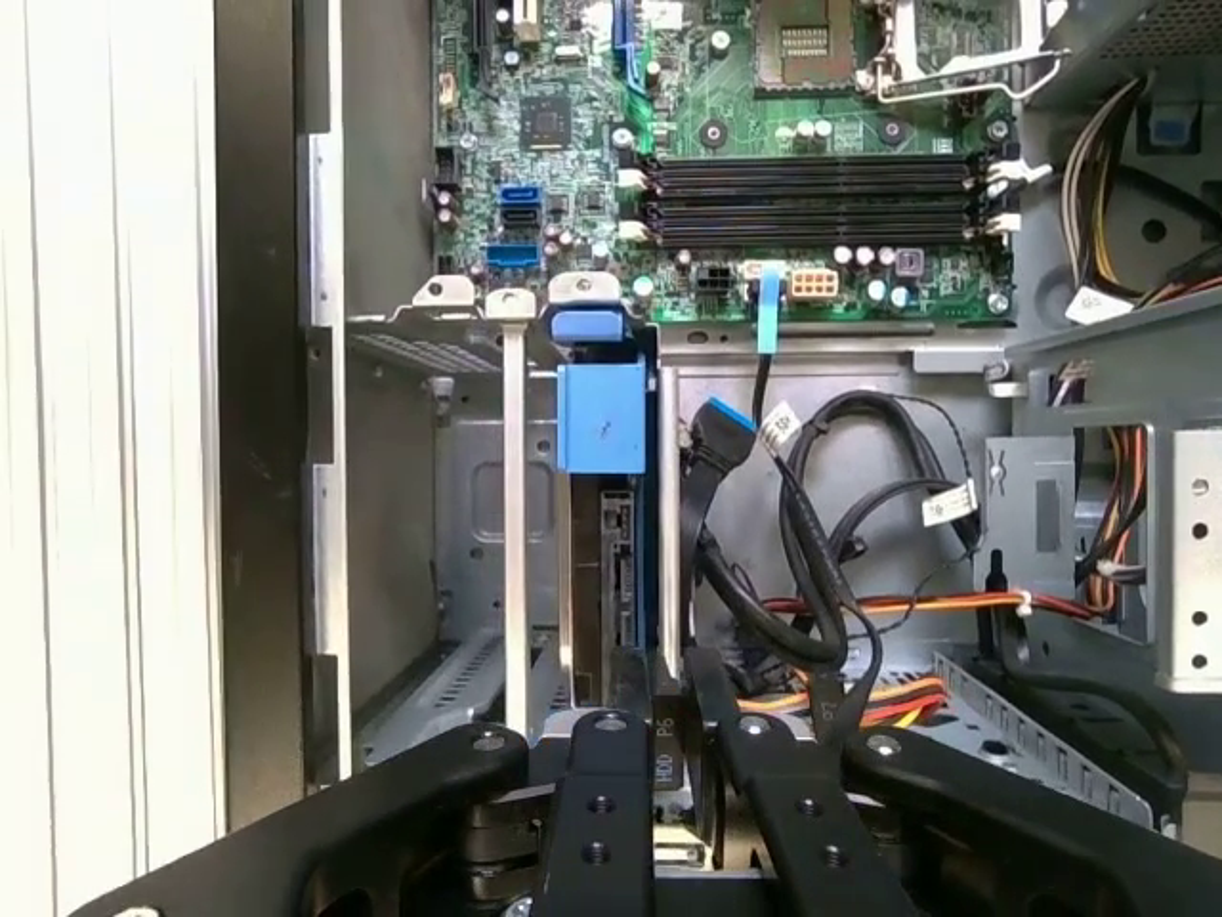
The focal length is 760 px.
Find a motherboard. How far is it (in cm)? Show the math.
Position in the image: (701, 151)
Edges: (436, 161), (995, 161)
Span in pixels = 995 - 436 = 559 px
Physical span ≈ 22.9 cm
Depth = focal length × physical span / span in pixels = 760 × 22.9 / 559 = 31.1 cm
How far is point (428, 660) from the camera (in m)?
0.30
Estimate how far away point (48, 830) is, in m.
0.36
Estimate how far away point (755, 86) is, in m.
0.32
